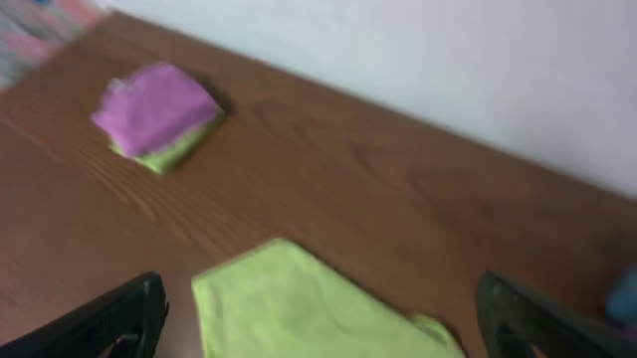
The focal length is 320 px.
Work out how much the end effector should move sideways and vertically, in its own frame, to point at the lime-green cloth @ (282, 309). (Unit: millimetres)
43 left, 244 down
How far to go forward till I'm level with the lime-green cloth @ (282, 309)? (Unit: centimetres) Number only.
22.3
